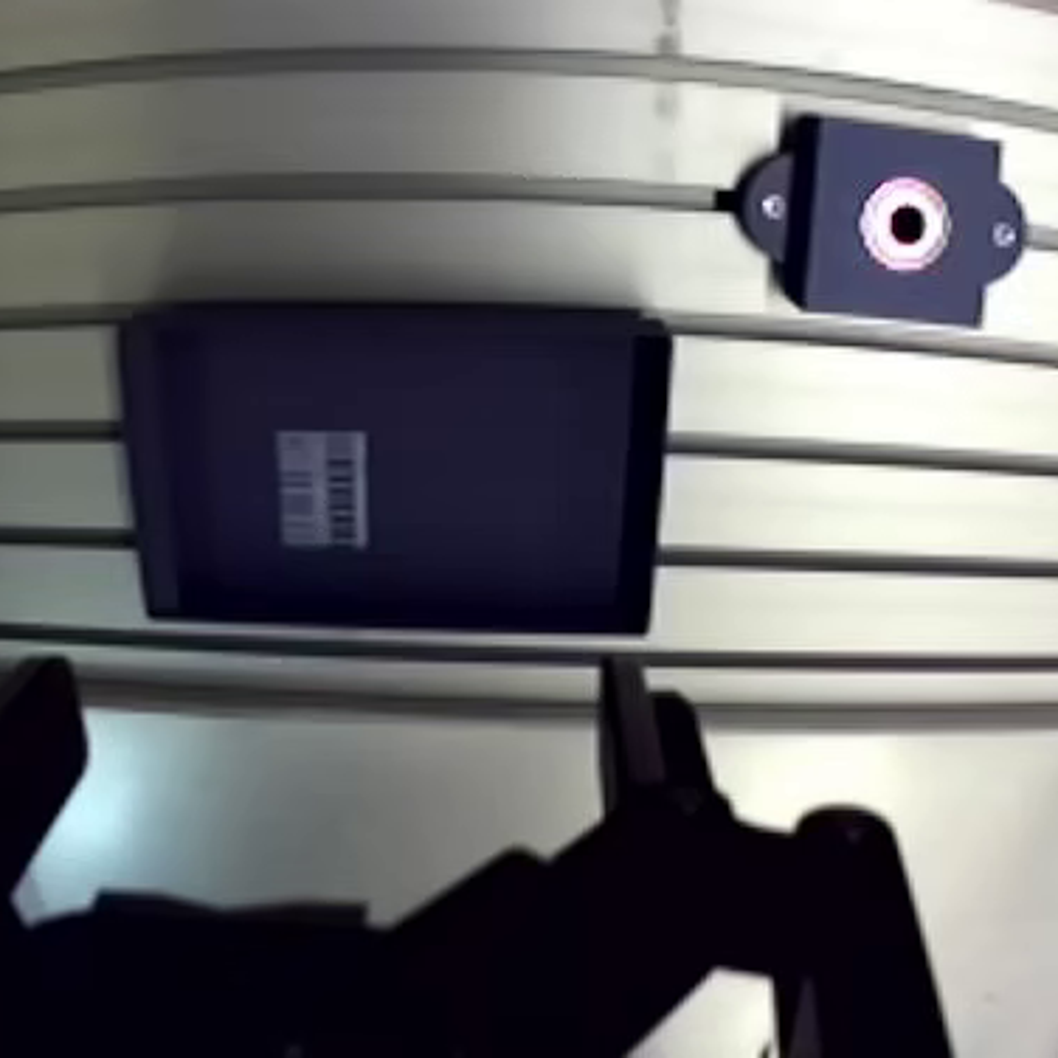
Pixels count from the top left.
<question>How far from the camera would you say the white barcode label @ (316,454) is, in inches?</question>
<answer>16.9 in.</answer>
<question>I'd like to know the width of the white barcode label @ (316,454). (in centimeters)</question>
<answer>3.5 cm.</answer>
